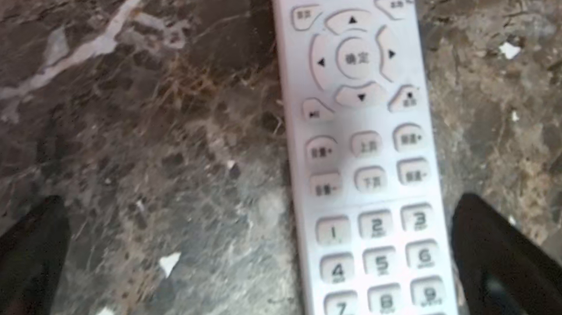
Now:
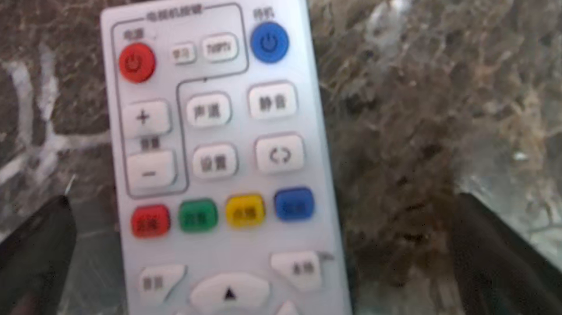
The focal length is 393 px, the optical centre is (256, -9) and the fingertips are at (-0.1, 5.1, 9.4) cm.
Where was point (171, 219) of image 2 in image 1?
out of view
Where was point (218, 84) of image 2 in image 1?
out of view
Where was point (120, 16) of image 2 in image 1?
out of view
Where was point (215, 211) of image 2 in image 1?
out of view
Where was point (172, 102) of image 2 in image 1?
out of view
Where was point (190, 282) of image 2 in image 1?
[326, 14]
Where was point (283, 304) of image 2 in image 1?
[385, 25]
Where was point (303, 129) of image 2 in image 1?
out of view
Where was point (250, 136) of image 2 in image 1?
out of view
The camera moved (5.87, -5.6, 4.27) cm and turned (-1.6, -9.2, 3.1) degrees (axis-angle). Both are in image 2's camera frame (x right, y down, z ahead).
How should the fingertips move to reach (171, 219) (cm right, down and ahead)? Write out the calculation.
In image 1: out of view, so can't triangulate
Depth by eye ≈ 8.8 cm
Right of the camera ≈ -1.9 cm
Down from the camera ≈ 4.8 cm
From the fingertips = (right, down, depth) - fingertips = (-1.9, 4.8, 8.8) - (-0.1, 5.1, 9.4) = (-1.8, -0.3, -0.6) cm
Would closing now pinch that exact spot? yes
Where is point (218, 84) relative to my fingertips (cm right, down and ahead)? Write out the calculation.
In image 1: out of view, so can't triangulate
Depth by eye ≈ 9.0 cm
Right of the camera = (x - centre x) · depth / focal length = (218 - 256) · 9.0 / 393 = -0.9 cm
Down from the camera = (y - centre y) · depth / focal length = (84 - (-9)) · 9.0 / 393 = 2.1 cm
From the fingertips = (right, down, depth) - fingertips = (-0.9, 2.1, 9.0) - (-0.1, 5.1, 9.4) = (-0.8, -3.0, -0.4) cm
Would closing now pinch that exact spot? no
